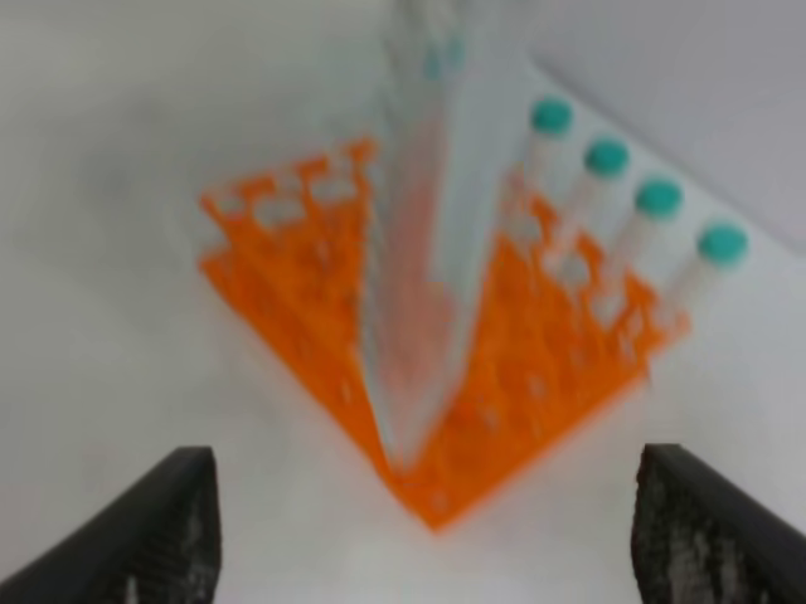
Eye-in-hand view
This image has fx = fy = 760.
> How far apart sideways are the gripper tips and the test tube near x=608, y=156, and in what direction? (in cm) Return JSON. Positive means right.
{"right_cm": 9.8}
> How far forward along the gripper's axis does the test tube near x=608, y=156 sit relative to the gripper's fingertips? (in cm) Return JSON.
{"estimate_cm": 27.3}
